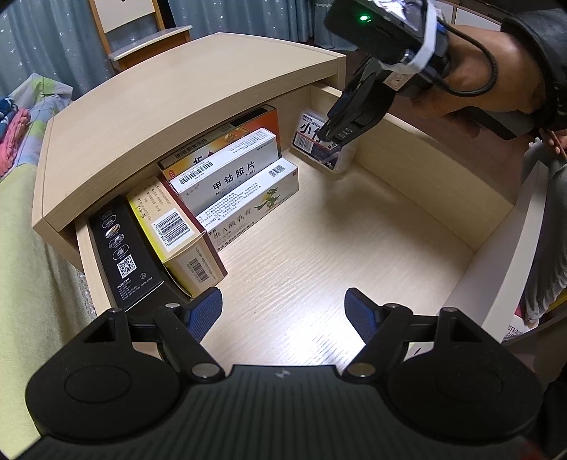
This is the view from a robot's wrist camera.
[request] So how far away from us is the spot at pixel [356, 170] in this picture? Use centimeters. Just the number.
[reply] 32.8
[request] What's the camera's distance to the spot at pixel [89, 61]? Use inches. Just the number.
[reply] 36.0
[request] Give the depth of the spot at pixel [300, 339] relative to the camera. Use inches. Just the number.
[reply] 8.6
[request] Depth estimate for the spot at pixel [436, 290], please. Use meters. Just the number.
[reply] 0.230
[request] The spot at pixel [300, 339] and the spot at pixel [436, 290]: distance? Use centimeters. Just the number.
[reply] 14.2
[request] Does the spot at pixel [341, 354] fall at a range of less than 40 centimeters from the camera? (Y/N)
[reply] Y
